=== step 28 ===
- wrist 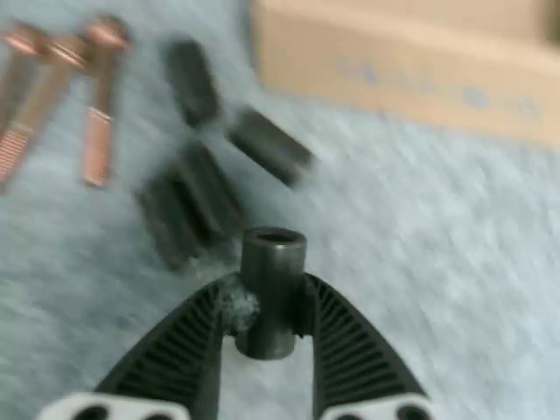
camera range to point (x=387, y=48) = 14.8 centimetres.
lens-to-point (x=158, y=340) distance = 9.2 centimetres.
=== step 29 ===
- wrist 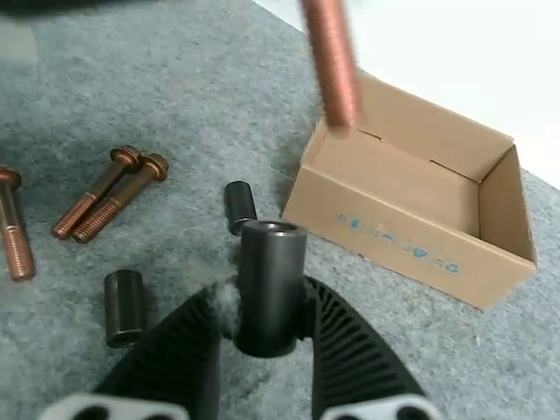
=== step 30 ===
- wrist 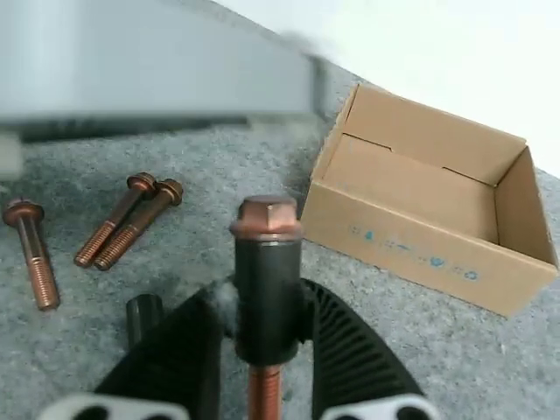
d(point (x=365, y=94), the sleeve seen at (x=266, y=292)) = 28.0 centimetres.
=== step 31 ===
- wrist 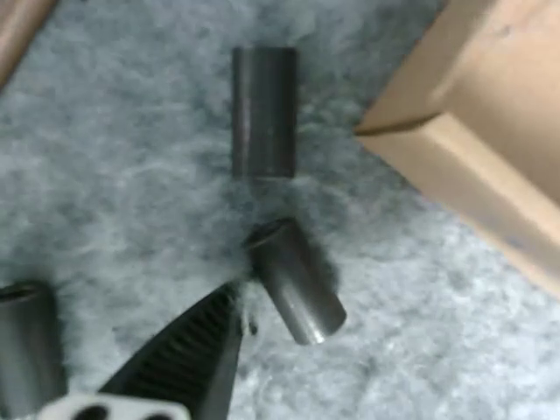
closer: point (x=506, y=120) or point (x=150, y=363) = Point (x=150, y=363).
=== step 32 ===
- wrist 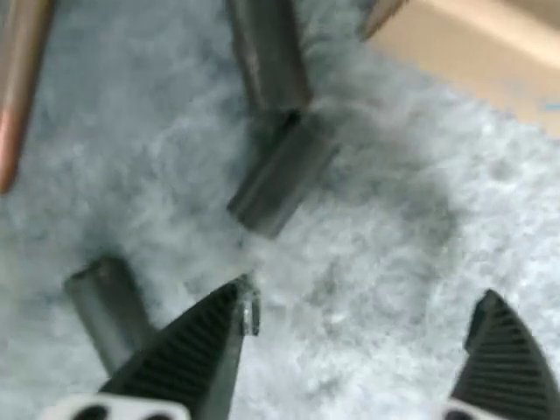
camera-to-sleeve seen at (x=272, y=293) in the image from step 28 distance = 11.1 centimetres.
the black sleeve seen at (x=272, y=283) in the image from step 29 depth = 10.9 centimetres.
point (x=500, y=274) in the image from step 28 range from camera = 16.8 centimetres.
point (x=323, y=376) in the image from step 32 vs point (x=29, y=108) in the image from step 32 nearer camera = Point (x=29, y=108) in the image from step 32.
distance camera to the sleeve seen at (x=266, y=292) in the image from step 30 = 10.4 centimetres.
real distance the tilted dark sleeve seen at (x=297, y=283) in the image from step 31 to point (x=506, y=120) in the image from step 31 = 8.3 centimetres.
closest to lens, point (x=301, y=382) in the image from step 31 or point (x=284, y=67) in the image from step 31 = Point (x=284, y=67) in the image from step 31.
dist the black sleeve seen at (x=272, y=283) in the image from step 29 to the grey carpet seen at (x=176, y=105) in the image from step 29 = 25.6 centimetres.
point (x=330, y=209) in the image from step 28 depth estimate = 16.8 centimetres.
